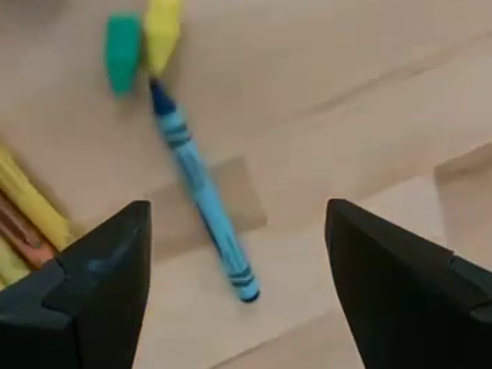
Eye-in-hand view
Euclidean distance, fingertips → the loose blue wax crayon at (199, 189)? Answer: 5.3 cm.
